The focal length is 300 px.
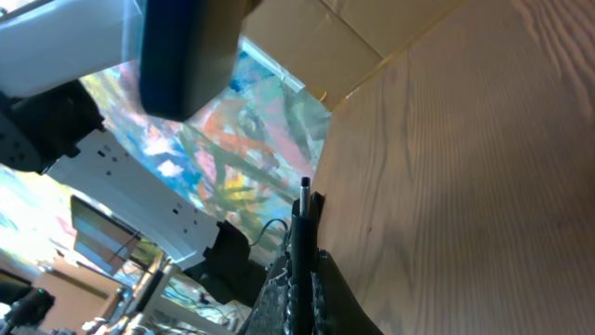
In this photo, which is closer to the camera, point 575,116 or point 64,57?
point 64,57

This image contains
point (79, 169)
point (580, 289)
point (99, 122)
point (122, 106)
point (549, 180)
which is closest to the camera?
point (580, 289)

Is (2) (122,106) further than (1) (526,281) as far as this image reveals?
Yes

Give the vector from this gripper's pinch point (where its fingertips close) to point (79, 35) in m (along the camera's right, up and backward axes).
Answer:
(-0.156, 0.130, -0.122)

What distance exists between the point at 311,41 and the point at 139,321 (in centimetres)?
128.9

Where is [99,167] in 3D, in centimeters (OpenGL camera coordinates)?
(-21.1, -0.2, -32.4)

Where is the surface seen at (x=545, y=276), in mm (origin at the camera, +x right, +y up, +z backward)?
(185, -82, -220)

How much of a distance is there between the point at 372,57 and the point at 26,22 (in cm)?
66.7

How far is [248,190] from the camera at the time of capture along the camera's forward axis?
128.8cm

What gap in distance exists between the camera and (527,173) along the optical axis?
0.277 metres

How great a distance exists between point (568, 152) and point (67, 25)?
413 mm

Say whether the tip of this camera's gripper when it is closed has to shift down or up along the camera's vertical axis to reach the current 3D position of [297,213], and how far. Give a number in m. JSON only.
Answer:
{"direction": "up", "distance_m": 0.022}

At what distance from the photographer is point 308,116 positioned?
93.4cm

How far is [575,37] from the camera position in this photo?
32.5 centimetres

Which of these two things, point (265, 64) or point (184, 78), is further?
point (265, 64)

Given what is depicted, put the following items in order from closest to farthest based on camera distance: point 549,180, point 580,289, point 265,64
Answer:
1. point 580,289
2. point 549,180
3. point 265,64

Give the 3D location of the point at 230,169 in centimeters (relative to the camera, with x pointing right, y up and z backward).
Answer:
(-26.1, -1.5, -122.2)

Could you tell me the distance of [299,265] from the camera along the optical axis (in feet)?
0.271

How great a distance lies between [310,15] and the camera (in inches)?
28.03

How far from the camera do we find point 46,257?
3139 millimetres

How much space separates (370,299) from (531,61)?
33.8 cm

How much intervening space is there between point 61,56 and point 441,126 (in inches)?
17.05

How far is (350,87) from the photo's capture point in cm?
81.1

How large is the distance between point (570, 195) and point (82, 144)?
1.488ft

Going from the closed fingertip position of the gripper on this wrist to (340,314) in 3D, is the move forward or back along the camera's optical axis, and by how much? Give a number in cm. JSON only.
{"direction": "back", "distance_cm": 3.7}

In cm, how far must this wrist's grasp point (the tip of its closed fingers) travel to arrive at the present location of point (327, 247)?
39.7

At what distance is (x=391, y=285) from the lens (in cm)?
32.9
